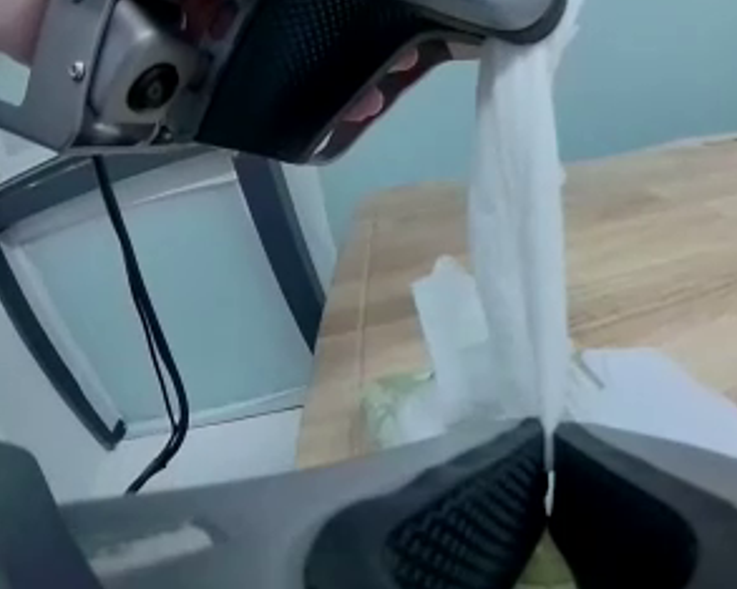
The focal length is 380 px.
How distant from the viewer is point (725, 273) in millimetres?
210

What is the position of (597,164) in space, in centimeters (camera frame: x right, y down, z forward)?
(35.6, -21.0, 51.0)

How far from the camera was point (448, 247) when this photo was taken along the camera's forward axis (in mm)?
396

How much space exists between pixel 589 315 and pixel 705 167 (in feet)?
1.393

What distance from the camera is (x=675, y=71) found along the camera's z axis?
0.719 meters

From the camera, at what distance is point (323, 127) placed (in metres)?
0.124

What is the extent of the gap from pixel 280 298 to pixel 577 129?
0.925m

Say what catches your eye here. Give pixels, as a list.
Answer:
- thin fabric wet wipe [516, 230]
- soft plastic pack [396, 409]

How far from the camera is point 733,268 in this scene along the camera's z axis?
21.0 centimetres

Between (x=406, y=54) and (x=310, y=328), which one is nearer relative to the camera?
(x=406, y=54)

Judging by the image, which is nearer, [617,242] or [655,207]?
[617,242]

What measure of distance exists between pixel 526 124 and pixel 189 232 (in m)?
1.049

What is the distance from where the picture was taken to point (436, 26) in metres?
0.092

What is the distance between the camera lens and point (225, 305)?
1.107m

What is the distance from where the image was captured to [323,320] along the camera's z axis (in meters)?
0.348

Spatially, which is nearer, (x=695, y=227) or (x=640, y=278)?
(x=640, y=278)

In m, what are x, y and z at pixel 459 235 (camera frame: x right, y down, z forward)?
(0.096, -0.065, 0.412)

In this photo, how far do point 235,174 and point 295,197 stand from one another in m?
0.149
